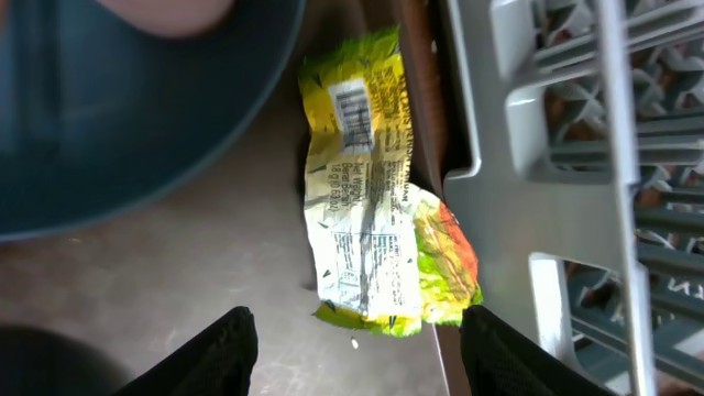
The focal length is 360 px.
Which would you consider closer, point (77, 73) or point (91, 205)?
point (91, 205)

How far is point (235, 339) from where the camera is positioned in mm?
91

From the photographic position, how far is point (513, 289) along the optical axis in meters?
0.174

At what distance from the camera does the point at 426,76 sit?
0.191m

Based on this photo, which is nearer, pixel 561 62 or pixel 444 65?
pixel 561 62

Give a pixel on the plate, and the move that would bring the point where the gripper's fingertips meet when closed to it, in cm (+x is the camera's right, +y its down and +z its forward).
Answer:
(133, 110), offset (-9.2, -7.1, 5.4)

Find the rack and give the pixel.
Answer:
[572,165]

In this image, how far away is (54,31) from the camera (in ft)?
0.463

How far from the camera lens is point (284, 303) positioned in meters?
0.182

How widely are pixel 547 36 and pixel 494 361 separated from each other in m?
0.193

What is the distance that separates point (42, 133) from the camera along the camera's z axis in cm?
14.3

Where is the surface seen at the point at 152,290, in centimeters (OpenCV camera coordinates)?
(-9.3, 4.2, 16.3)

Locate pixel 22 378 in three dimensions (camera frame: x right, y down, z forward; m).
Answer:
(-0.141, 0.077, 0.151)

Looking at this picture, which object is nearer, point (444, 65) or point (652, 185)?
point (444, 65)

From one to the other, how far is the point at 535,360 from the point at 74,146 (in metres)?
0.175

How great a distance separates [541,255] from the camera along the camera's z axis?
15.6 cm

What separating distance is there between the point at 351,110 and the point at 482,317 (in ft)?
0.343

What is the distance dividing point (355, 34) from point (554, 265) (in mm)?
144

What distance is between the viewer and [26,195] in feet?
0.404
